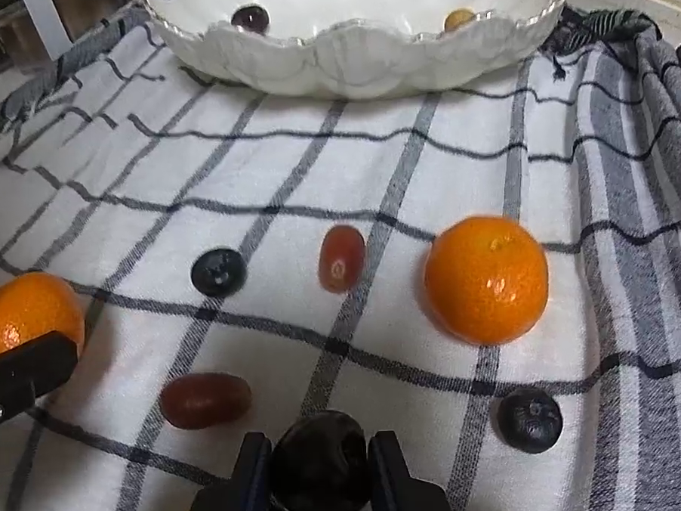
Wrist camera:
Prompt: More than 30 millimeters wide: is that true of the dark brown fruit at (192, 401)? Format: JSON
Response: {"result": false}

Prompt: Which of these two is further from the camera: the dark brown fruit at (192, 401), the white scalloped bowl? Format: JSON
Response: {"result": "white scalloped bowl"}

